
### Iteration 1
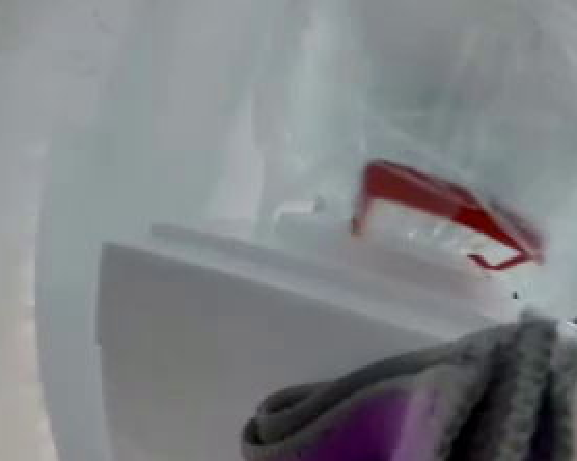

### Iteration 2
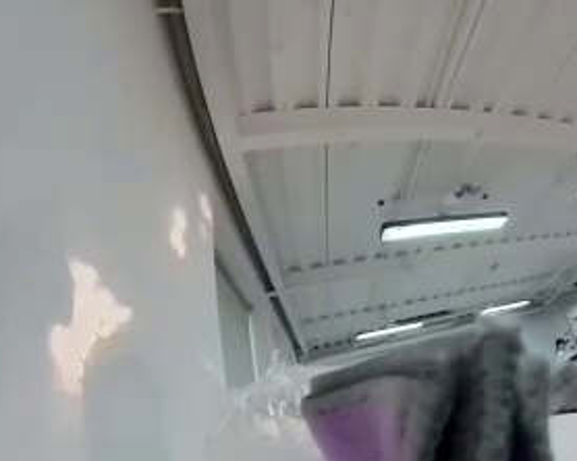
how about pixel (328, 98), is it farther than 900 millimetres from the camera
Yes

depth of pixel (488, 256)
3512 millimetres

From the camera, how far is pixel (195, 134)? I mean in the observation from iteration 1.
555 millimetres

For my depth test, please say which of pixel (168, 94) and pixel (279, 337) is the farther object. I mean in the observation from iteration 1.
Pixel (168, 94)

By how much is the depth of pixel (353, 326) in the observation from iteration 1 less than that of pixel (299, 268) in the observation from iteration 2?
3189 millimetres

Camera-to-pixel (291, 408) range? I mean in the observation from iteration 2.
330 millimetres

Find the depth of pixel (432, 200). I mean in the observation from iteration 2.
2575 millimetres

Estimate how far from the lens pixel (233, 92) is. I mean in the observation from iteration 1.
604 millimetres

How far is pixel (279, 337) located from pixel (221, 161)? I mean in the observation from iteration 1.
560 millimetres

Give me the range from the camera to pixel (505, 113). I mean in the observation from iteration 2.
1793 millimetres

